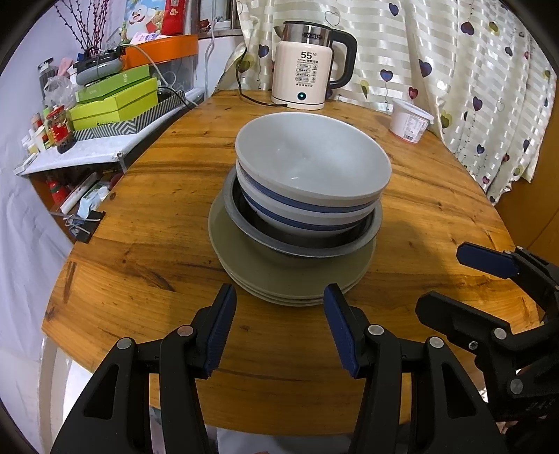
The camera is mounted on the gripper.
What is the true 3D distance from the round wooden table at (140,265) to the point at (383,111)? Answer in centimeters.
81.6 cm
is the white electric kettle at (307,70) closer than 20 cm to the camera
no
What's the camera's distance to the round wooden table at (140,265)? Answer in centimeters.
17.9 cm
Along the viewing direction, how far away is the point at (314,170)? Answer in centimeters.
17.3 cm
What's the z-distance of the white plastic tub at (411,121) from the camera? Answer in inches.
15.4 in
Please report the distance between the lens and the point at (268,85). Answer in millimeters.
585 mm
